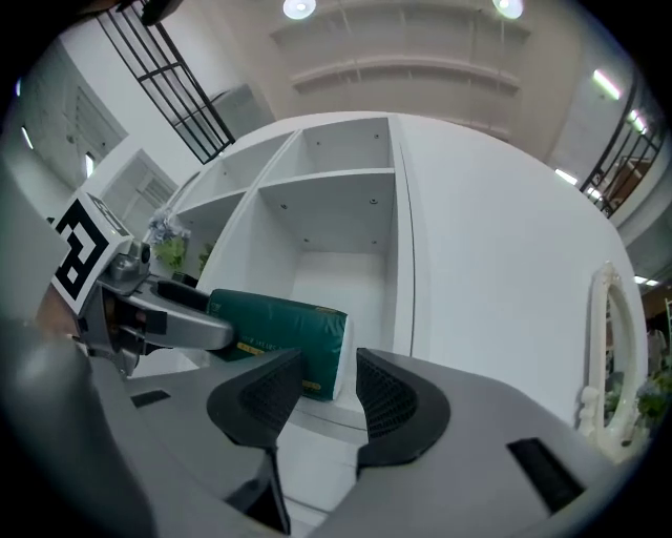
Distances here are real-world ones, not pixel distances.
How far is pixel (474, 339) away from pixel (265, 293)? Pixel (474, 339) and pixel (265, 293) sit about 0.457 meters from each other.
How far is pixel (242, 336) away from pixel (306, 229)? Pixel (242, 336) and pixel (306, 229) sit about 0.309 meters from each other.
How far is pixel (196, 308) away from pixel (238, 329)? Pixel (196, 308) and pixel (238, 329) sit about 0.106 meters from each other.
Estimate the camera's range to pixel (238, 329). The depth at pixel (238, 329) is 0.120 meters.
Tell me the distance from the viewpoint to pixel (474, 339). Pixel (474, 339) lies at roughly 0.243 meters from the camera.
Which is closer: pixel (265, 293), pixel (242, 336)? Between pixel (242, 336) and pixel (265, 293), the nearer to the camera turns out to be pixel (242, 336).
